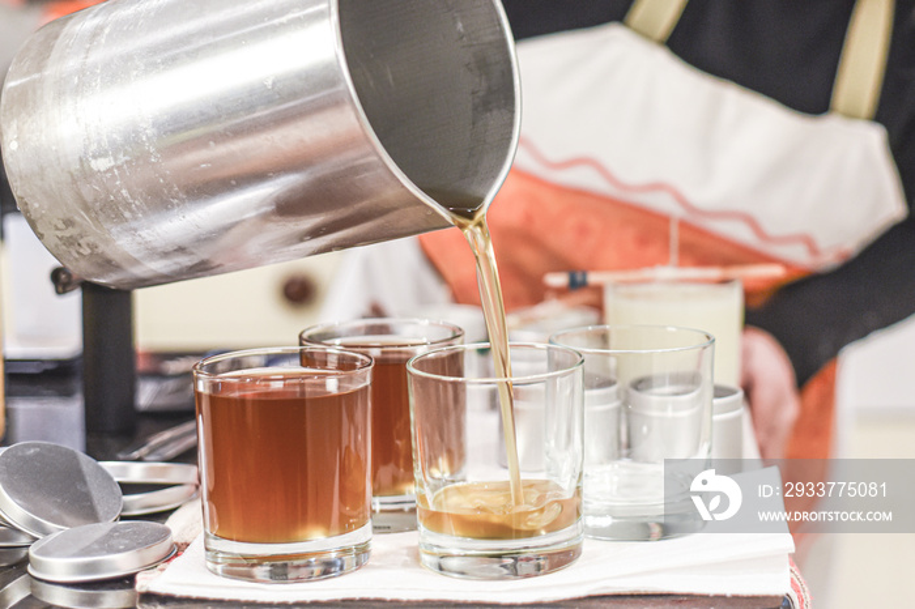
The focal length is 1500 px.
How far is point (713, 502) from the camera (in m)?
0.689
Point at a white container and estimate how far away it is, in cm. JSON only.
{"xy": [685, 314], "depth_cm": 98.5}
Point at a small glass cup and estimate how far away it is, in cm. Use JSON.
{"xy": [480, 469], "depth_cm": 65.9}
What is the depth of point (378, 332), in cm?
74.4
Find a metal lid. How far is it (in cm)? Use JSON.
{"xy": [99, 550], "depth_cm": 63.6}
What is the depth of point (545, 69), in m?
1.389
